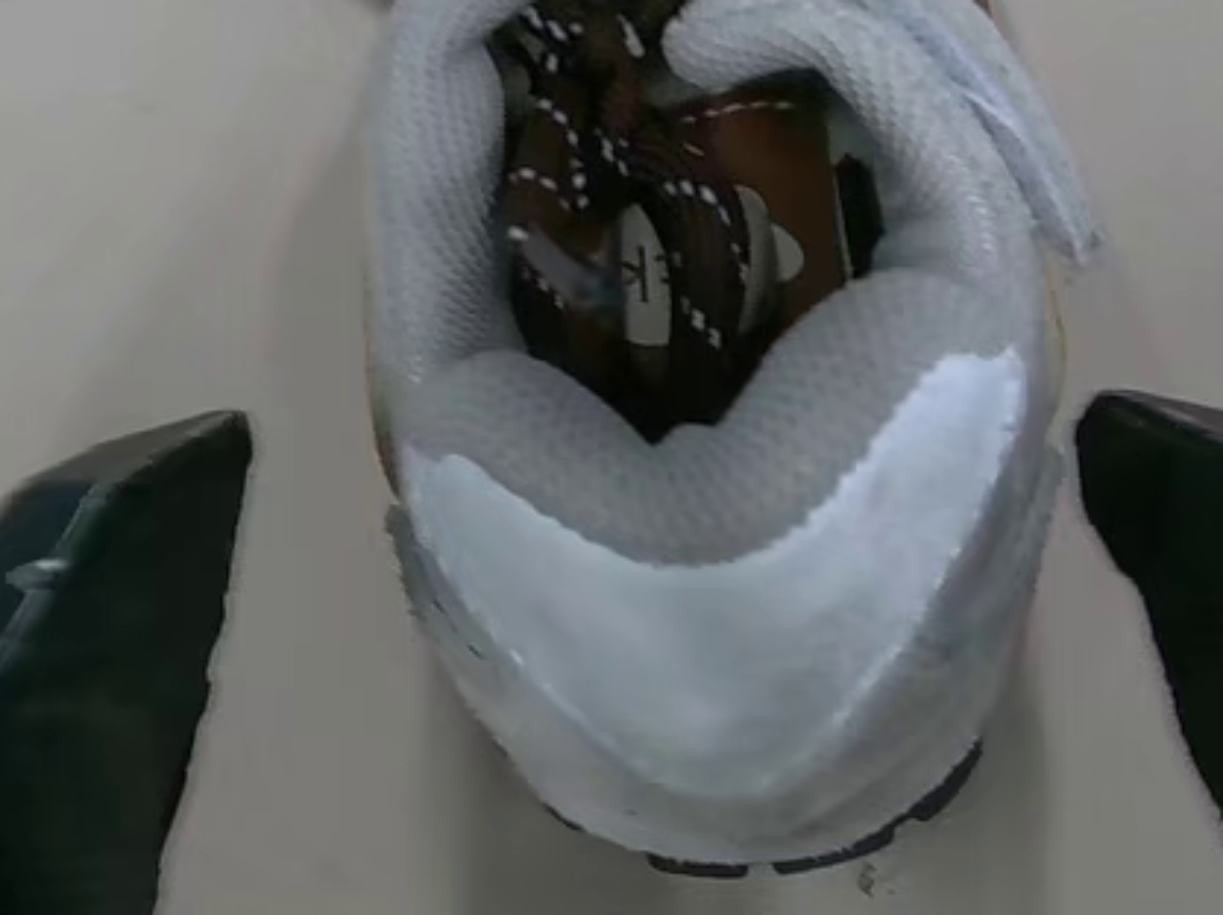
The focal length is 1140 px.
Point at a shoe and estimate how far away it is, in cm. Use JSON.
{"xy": [722, 576], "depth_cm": 6.6}
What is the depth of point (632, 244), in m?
0.094
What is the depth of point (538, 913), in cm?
10.3
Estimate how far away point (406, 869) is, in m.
0.105
